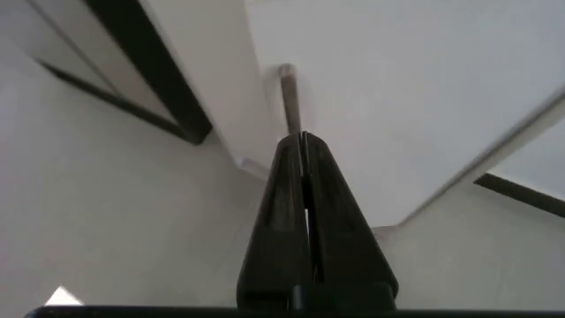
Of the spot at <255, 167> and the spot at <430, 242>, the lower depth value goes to the spot at <430, 242>.
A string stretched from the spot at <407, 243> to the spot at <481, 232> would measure 201 mm.
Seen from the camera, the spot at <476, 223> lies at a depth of 796 mm.
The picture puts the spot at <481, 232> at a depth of 782 mm.
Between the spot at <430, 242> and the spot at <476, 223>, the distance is 142 mm.
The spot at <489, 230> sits 783 mm from the camera.
